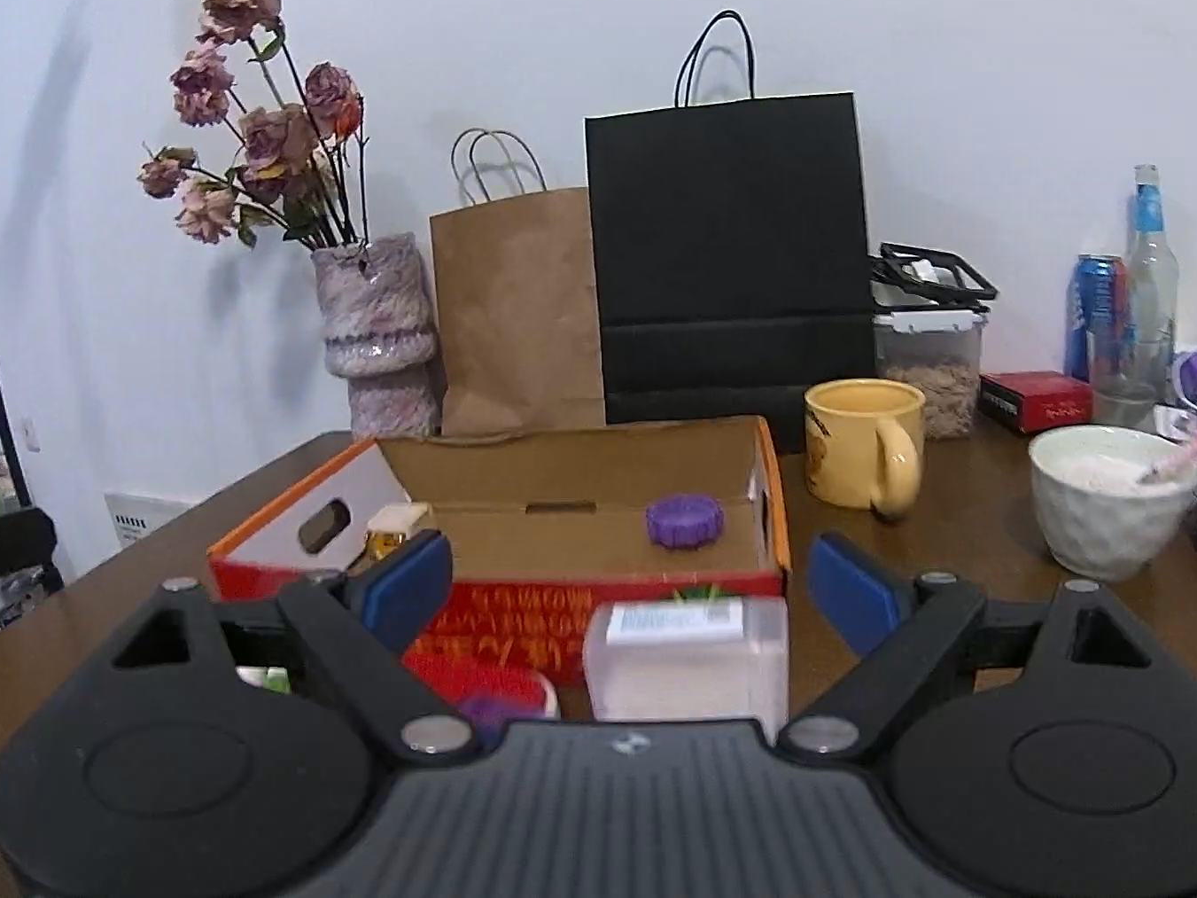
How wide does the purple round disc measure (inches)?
about 2.1 in
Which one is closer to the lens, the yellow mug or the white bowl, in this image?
the white bowl
